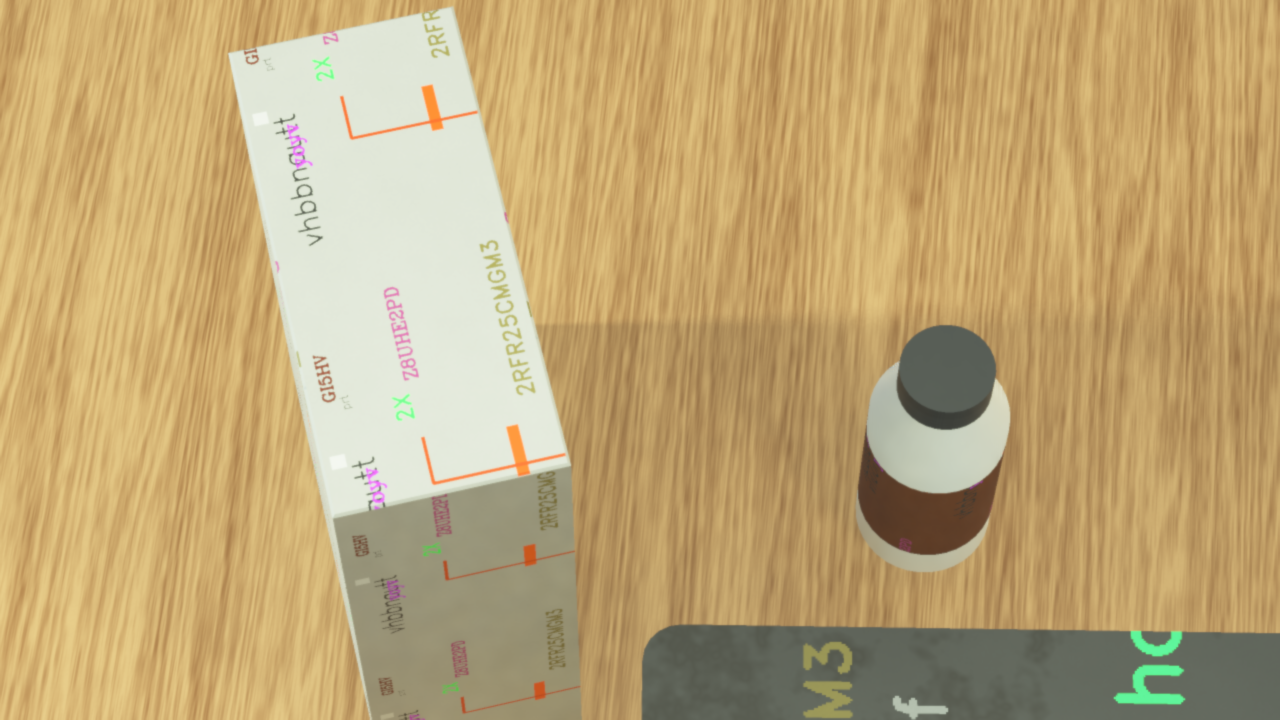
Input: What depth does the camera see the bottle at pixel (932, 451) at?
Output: 112.2 cm.
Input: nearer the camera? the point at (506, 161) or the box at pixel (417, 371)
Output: The box at pixel (417, 371).
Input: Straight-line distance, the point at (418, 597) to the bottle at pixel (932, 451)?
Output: 17.9 cm.
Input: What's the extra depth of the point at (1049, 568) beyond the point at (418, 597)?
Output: 15.7 cm.
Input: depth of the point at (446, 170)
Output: 102.4 cm.
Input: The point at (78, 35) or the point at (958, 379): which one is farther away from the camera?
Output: The point at (78, 35).
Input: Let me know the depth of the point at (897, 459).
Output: 113.0 cm.
